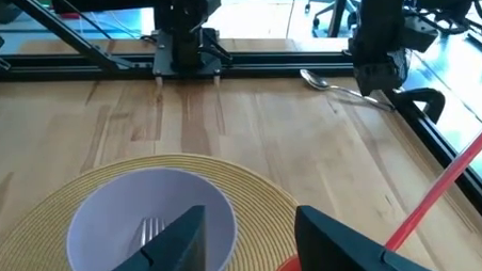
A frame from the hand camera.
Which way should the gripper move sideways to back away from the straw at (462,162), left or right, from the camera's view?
left
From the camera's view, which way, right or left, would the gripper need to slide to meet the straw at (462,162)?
right
